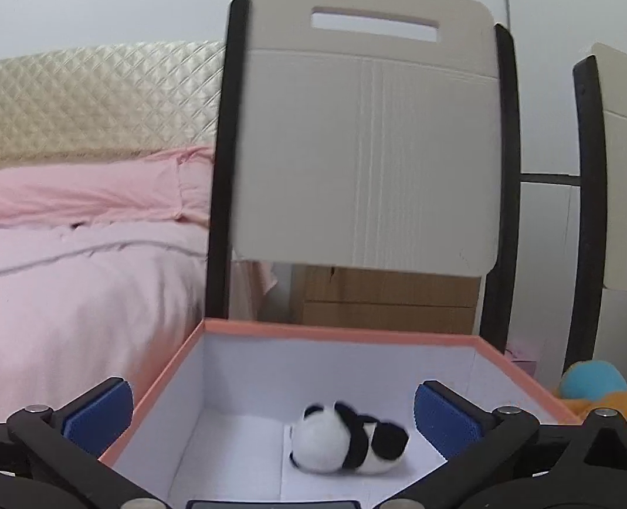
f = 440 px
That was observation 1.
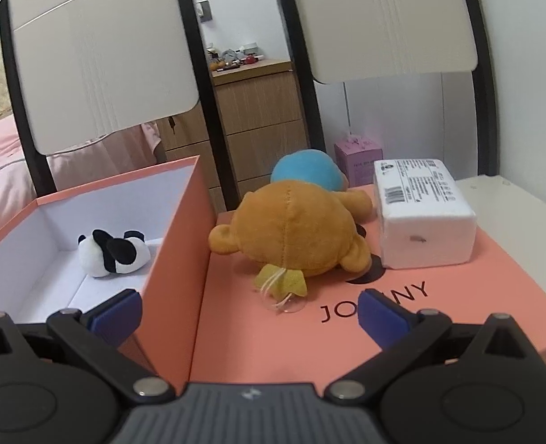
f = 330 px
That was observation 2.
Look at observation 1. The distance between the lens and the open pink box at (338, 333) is 17.3 in.
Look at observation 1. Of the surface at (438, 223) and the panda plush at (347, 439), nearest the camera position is the panda plush at (347, 439).
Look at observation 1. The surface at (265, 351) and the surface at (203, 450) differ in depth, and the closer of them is the surface at (203, 450).
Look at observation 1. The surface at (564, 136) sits 40.2 in from the camera.
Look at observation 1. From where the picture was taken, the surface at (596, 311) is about 18.0 in away.
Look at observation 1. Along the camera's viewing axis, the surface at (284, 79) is 17.4 in out.
